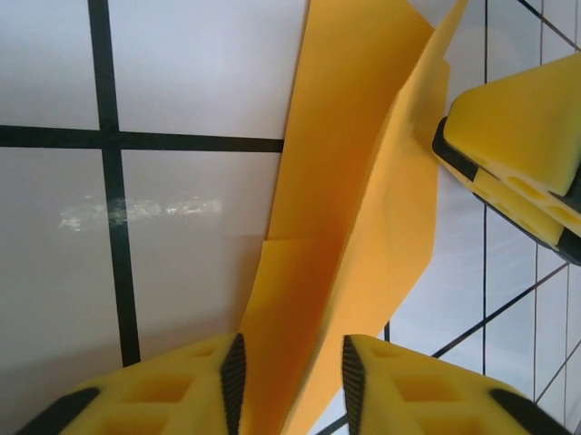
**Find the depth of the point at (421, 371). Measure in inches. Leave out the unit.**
2.8

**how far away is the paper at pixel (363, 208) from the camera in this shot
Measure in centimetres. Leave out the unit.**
11.6

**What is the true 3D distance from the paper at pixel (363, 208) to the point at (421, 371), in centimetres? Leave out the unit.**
5.7

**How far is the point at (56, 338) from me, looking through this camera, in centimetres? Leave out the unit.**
7.3

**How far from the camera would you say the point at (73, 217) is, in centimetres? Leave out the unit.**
7.3

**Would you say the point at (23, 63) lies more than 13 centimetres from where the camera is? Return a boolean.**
False

